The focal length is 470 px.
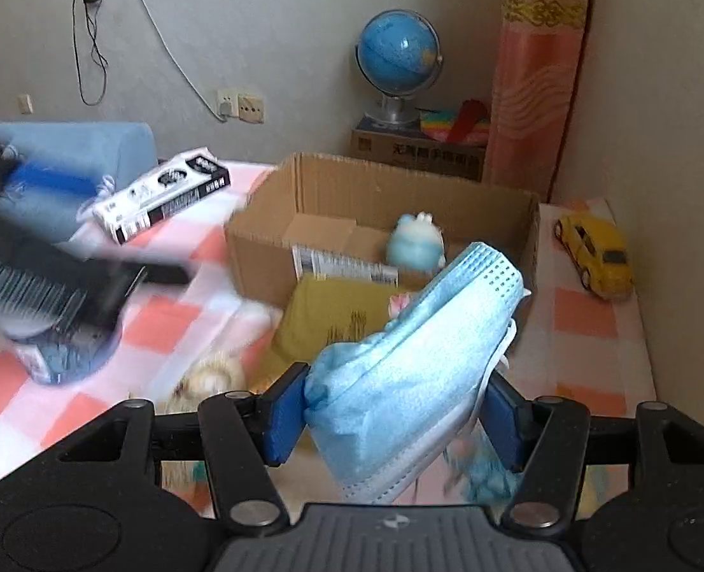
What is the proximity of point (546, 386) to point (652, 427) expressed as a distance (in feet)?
0.833

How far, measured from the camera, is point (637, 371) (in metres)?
0.312

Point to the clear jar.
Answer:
[63,358]

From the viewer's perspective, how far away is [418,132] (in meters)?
1.090

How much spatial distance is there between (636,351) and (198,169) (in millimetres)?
486

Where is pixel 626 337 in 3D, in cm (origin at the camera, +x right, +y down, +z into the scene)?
(22.3, 4.4, 34.0)

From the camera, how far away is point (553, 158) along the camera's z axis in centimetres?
84.0

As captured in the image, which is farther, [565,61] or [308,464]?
[565,61]

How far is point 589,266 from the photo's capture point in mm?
380

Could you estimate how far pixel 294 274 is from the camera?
0.340 m

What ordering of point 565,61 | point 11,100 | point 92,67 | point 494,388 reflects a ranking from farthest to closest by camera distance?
point 11,100 > point 92,67 > point 565,61 > point 494,388

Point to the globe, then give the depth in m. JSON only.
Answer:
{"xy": [400, 50], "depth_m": 0.976}

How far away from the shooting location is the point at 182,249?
439mm

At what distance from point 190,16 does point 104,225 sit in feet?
3.619

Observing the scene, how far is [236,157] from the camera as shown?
1519mm

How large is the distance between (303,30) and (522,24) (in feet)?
2.337

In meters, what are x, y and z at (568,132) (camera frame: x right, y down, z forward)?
(0.407, -0.290, 0.799)

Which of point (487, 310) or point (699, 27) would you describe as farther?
point (699, 27)

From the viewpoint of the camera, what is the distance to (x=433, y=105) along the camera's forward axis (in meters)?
1.216

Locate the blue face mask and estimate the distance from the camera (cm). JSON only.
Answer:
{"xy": [419, 371], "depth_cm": 12.1}
